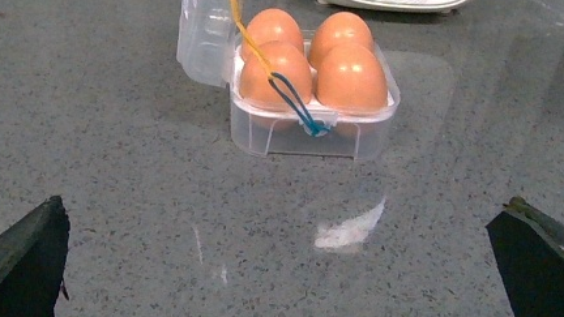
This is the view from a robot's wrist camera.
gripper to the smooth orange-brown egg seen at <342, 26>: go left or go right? Hmm, right.
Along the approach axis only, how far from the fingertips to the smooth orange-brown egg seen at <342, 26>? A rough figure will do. It's 24 cm.
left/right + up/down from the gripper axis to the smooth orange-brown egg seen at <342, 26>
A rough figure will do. Move the gripper 6 cm right and 5 cm down.
